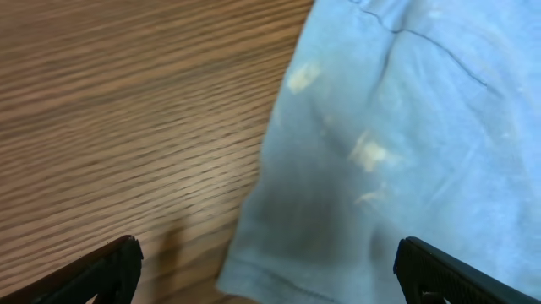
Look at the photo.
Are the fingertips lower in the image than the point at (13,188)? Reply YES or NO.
YES.
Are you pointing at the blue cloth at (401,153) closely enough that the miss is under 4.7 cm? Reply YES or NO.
NO.
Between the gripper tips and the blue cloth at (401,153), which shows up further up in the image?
The blue cloth at (401,153).
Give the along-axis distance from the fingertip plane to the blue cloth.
5.5 cm.
